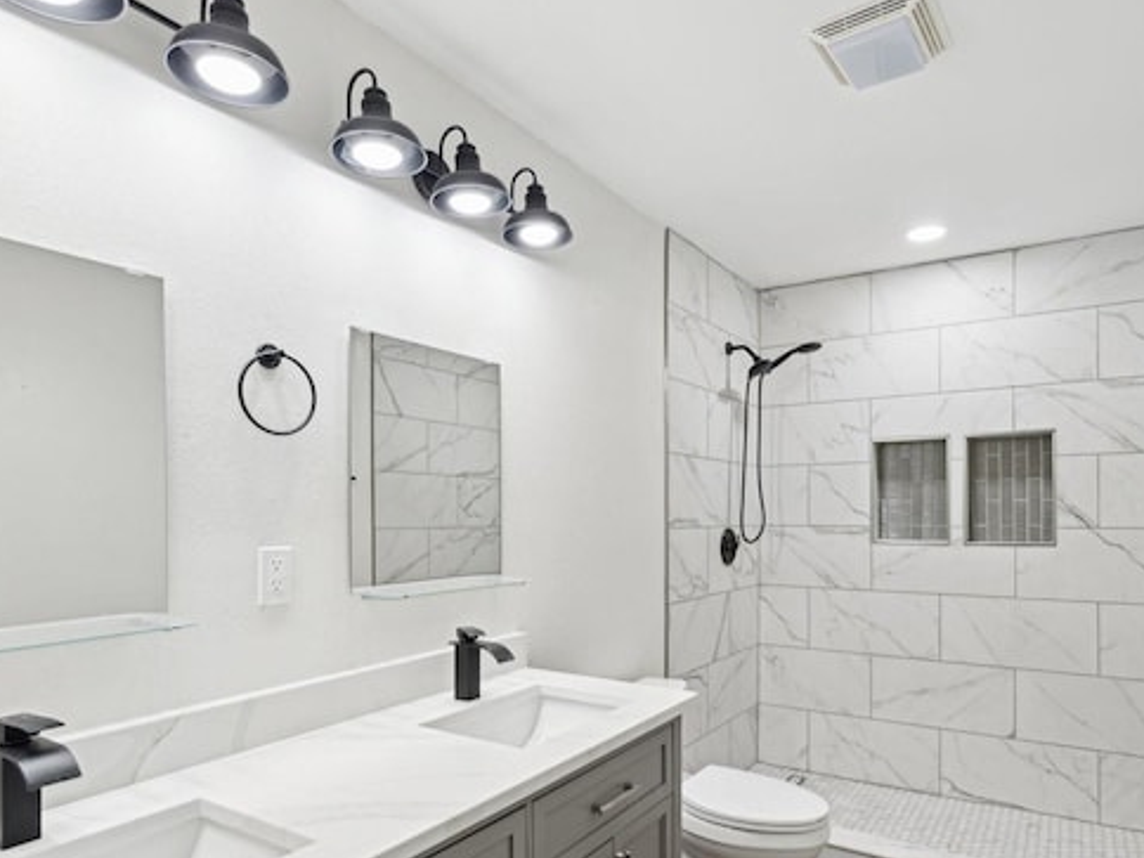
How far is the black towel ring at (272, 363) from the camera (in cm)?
160.5
